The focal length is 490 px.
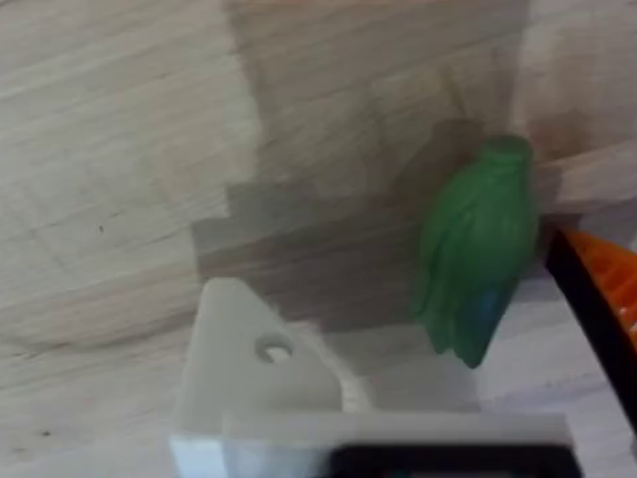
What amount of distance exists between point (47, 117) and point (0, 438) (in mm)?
146

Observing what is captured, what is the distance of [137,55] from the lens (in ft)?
0.43

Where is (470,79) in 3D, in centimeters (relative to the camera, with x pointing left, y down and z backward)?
(-4.5, -4.7, -14.3)

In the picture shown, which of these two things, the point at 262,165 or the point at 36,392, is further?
the point at 36,392

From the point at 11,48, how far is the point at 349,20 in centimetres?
8.8

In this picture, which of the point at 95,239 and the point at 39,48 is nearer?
the point at 39,48

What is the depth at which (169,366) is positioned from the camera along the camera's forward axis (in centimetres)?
19.3

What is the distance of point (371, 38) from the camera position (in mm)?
134

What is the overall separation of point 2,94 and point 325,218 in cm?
9.9

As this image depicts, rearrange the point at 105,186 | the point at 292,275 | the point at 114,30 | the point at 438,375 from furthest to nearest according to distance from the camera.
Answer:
the point at 438,375, the point at 292,275, the point at 105,186, the point at 114,30

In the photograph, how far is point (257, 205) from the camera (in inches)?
6.25

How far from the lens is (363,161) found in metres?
0.15

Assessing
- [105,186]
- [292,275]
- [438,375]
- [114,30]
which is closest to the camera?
[114,30]

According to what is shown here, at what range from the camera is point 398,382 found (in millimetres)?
212

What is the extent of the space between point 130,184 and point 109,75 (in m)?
0.03

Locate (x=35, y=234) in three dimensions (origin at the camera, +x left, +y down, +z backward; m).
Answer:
(0.090, -0.001, -0.157)

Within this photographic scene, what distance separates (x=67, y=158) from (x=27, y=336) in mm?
75

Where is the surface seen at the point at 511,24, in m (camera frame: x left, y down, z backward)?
(-0.054, -0.060, -0.136)

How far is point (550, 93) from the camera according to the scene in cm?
14.8

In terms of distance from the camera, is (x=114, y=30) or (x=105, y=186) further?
(x=105, y=186)

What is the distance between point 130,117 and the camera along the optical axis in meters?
0.14

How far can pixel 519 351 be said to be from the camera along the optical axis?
220 millimetres

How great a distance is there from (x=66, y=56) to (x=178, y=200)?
0.161 feet
